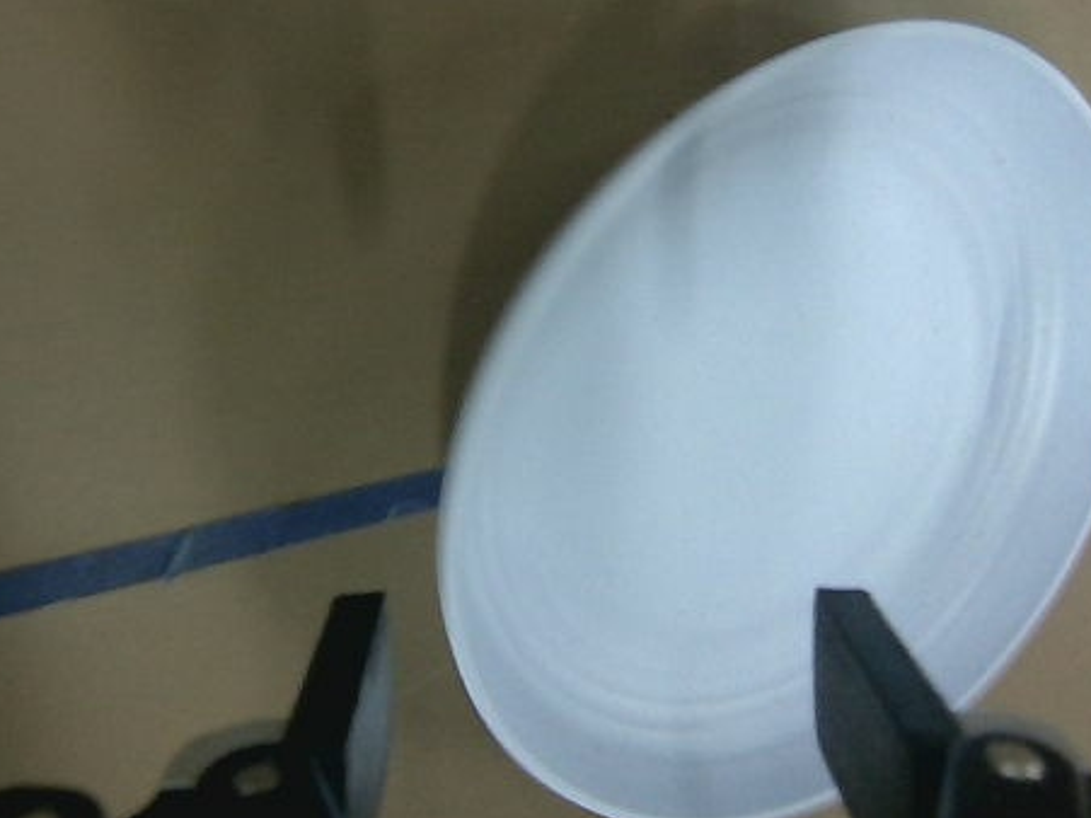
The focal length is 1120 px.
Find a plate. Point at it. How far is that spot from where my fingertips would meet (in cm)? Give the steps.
Where the fingertips would meet: pixel (596, 651), depth ~ 16.0 cm
Plate: pixel (794, 412), depth ~ 28.1 cm
Ahead = object depth - fingertip depth = 28.1 - 16.0 = 12.1 cm
Right of the fingertips ~ 5.9 cm
Down from the fingertips ~ -1.6 cm
Total distance = sqrt(ahead**2 + right**2 + down**2) = sqrt(12.1**2 + 5.9**2 + (-1.6)**2) = 13.6 cm
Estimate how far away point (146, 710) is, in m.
0.232
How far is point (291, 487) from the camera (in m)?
0.232
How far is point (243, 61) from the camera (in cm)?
20.4
